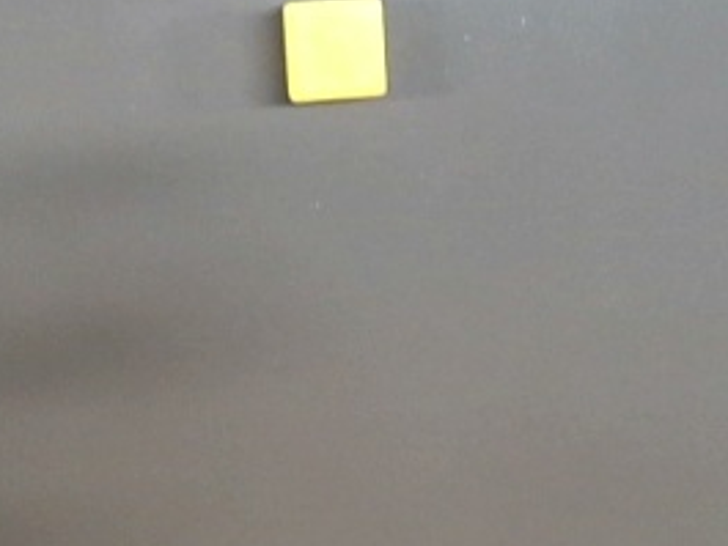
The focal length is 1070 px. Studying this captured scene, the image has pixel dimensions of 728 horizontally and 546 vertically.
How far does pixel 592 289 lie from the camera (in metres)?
0.628

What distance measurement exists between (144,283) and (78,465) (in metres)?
0.120

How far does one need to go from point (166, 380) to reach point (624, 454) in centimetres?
27.5

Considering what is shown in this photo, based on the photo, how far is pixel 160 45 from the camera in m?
0.573

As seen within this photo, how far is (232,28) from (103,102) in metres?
0.083

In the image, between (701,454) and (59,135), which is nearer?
(59,135)

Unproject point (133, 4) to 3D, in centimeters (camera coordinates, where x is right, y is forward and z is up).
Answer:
(-12.6, 56.6, 14.7)

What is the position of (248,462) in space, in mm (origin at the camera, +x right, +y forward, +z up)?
(-70, 636, -113)

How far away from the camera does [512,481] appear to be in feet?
2.143

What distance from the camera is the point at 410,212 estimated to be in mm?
608

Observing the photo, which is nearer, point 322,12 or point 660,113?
point 322,12

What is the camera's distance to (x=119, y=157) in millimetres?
586

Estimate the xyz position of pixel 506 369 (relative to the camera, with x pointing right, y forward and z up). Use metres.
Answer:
(0.082, 0.635, -0.055)

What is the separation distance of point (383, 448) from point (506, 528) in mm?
91

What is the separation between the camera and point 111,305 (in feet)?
1.989

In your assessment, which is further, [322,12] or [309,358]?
[309,358]

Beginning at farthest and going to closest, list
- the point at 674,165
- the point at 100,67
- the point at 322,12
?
the point at 674,165 > the point at 100,67 > the point at 322,12

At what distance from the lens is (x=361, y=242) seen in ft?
2.000

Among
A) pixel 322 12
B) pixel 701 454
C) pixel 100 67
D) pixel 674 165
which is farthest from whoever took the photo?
pixel 701 454

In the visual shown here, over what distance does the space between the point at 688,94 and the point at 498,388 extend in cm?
19.7

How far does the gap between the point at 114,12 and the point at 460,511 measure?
1.169 feet

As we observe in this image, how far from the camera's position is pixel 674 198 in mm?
618

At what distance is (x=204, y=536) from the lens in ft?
2.120
